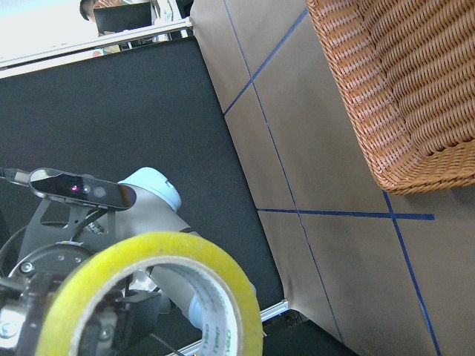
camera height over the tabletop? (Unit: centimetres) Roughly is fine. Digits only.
38
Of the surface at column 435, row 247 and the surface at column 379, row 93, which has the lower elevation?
surface at column 435, row 247
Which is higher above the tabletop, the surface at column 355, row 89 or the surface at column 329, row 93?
surface at column 355, row 89
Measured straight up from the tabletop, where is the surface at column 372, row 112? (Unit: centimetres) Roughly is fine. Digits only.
4
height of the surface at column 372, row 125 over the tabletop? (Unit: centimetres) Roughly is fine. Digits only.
5
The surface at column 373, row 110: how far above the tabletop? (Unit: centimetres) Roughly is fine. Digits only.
4
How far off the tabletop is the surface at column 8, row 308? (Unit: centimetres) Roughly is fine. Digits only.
48
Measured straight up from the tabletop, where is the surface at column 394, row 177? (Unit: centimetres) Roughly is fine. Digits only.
5
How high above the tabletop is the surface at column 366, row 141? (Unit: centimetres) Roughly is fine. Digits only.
6
